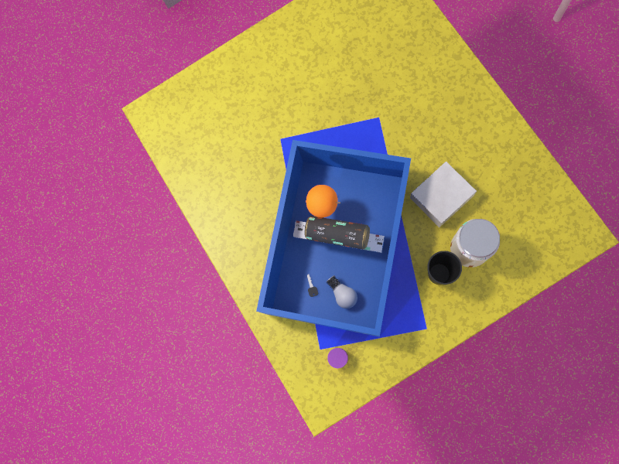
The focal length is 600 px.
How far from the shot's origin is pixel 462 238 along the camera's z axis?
1221 mm

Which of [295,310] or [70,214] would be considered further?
[70,214]

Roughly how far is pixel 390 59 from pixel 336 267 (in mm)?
521

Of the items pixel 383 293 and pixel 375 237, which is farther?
pixel 375 237

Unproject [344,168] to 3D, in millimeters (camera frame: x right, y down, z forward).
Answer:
(83, -150, 1409)

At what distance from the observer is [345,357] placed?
1294mm

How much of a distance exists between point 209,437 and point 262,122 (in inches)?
49.80

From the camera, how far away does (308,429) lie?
2.15 metres

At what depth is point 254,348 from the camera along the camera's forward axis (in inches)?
87.40

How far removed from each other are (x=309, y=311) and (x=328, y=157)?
13.77 inches

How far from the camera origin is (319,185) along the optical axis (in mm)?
1284

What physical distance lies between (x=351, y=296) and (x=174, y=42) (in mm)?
1640

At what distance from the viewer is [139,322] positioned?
7.500ft

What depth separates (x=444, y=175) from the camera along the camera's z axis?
1338mm

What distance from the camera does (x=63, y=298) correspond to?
233.8 centimetres

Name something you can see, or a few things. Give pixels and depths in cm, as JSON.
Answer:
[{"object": "box", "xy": [442, 194], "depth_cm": 133.0}, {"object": "cylinder", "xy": [337, 358], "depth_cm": 129.5}, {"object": "can", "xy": [337, 232], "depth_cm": 127.2}, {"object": "cup", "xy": [444, 267], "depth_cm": 134.2}]

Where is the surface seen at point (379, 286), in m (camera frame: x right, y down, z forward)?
(0.157, 0.123, 1.351)

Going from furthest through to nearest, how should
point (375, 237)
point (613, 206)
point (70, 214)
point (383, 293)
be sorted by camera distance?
point (70, 214) > point (613, 206) > point (375, 237) > point (383, 293)
